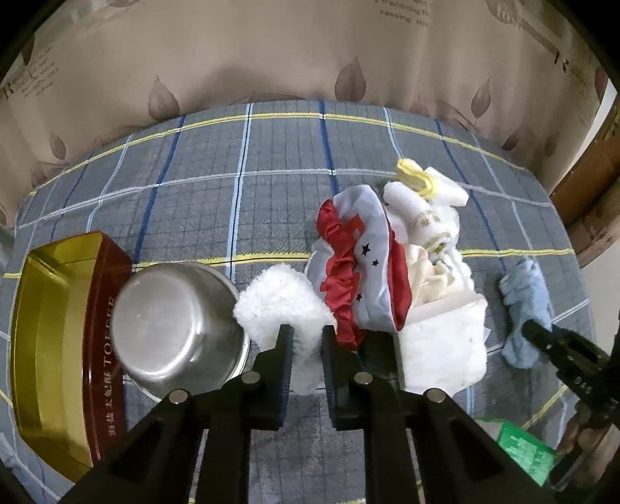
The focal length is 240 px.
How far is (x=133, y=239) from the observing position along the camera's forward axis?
204 millimetres

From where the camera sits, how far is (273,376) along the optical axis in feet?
0.268

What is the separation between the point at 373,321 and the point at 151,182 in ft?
0.950

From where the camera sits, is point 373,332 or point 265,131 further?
point 265,131

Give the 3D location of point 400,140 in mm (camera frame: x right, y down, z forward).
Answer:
(138, -186, 294)

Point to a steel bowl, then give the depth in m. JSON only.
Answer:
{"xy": [178, 330], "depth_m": 0.135}

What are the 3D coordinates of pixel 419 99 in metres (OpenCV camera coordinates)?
(0.195, -0.287, 0.298)

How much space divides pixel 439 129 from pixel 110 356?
0.535 meters

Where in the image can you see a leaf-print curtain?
(271, 58)

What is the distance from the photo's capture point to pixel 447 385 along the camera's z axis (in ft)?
0.438

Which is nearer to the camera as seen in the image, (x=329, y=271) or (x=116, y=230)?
(x=329, y=271)

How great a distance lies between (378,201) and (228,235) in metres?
0.137

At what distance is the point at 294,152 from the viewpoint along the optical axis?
0.266 metres

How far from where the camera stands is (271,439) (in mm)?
141

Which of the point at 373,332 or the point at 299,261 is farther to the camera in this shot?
the point at 299,261

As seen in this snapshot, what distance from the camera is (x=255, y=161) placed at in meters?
0.257

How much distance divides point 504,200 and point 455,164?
105mm

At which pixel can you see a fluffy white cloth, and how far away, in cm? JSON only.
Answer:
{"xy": [277, 302], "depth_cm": 13.1}

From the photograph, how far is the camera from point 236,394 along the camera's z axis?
68 millimetres

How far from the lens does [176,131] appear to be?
0.271m
